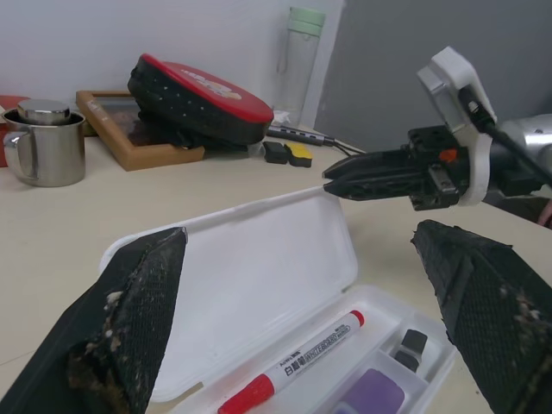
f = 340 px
**Tell which is farther away: the spot at pixel (497, 310) or the spot at pixel (319, 389).**
The spot at pixel (319, 389) is more distant.

**Tell which is farther away: the spot at pixel (291, 280) or the spot at pixel (104, 106).**
The spot at pixel (104, 106) is more distant.

**Tell which is farther away: the spot at pixel (351, 55) or the spot at pixel (112, 283).**
The spot at pixel (351, 55) is more distant.

**Find the distance between the spot at pixel (276, 225) and the camera.**
The camera is 0.240 m from the spot at pixel (276, 225).

**How much is the distance from the spot at pixel (497, 310) to the spot at pixel (351, 55)?**
Approximately 0.871 m.

